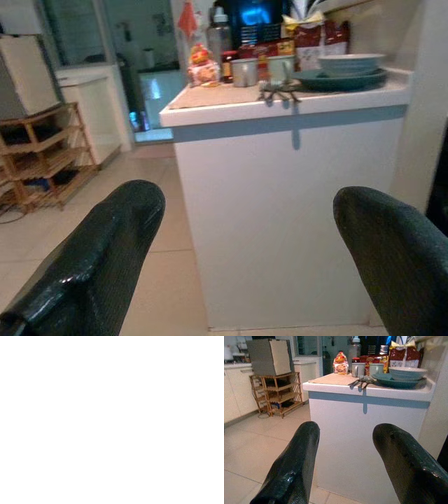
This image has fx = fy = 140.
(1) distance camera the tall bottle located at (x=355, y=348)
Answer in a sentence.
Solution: The depth of the tall bottle located at (x=355, y=348) is 96.4 cm.
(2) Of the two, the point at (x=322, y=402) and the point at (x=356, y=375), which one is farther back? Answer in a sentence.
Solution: Ranking the point at (x=322, y=402) and the point at (x=356, y=375) by depth, the farther comes out as the point at (x=356, y=375).
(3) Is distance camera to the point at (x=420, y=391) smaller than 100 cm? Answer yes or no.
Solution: Yes.
